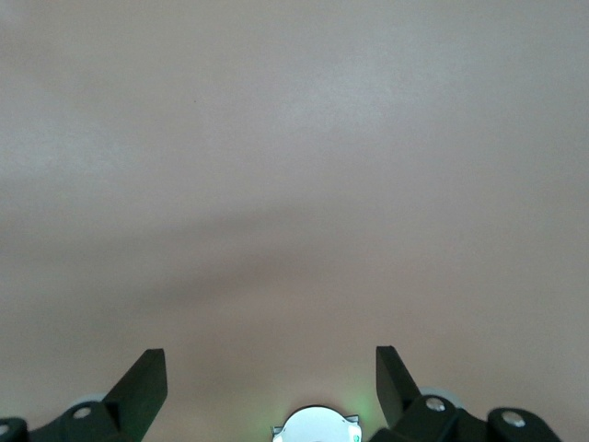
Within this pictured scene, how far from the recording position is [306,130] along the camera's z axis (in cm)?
62.9

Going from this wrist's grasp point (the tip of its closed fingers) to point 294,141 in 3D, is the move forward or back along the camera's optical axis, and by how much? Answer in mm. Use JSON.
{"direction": "forward", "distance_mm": 470}

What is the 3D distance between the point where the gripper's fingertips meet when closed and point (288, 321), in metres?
0.563

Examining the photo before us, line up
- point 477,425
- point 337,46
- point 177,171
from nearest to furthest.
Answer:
point 477,425, point 337,46, point 177,171

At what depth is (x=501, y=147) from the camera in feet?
2.064

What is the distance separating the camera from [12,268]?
2.280 feet

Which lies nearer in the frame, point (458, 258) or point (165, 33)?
point (165, 33)

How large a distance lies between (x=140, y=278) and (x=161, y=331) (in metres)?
0.119

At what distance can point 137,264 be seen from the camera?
0.690 meters

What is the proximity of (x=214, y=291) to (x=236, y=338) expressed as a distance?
0.108 meters

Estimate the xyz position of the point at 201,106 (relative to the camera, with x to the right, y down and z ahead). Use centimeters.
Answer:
(-16.8, -20.4, 62.4)

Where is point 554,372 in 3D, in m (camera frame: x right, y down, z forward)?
(0.528, 0.307, 0.723)

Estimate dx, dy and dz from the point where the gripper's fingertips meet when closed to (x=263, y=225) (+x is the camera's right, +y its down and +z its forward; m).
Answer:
(-0.051, -0.055, 0.504)

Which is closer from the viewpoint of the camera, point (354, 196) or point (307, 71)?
point (307, 71)

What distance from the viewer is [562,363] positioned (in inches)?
28.28

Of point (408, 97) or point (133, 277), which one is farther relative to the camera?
point (133, 277)

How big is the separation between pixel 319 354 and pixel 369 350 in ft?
0.332

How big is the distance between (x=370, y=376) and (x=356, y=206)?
357 mm

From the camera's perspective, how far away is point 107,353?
0.731m

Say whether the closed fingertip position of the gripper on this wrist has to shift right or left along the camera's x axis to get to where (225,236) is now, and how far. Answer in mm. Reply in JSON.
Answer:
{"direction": "left", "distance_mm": 125}

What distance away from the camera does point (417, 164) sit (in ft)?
2.096

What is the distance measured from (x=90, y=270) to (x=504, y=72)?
842mm

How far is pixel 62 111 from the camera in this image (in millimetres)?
630

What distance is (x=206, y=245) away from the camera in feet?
2.228

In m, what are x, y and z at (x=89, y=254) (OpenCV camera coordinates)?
(-0.403, 0.063, 0.688)

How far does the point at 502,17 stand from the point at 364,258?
1.534 feet

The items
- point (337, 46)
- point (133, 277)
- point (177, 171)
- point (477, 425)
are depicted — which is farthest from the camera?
point (133, 277)
